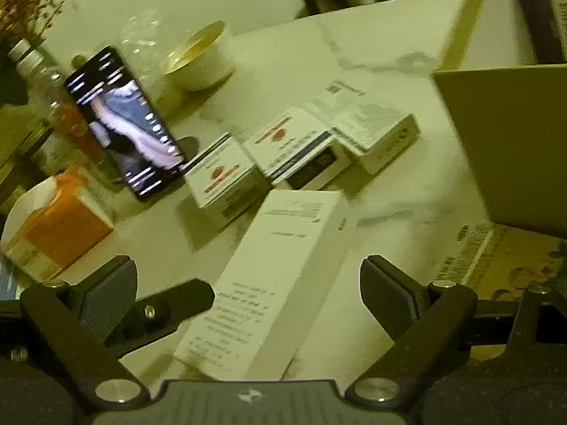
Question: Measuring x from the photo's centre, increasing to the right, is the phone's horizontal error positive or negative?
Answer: Negative.

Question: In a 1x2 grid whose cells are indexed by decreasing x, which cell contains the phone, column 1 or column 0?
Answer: Column 1.

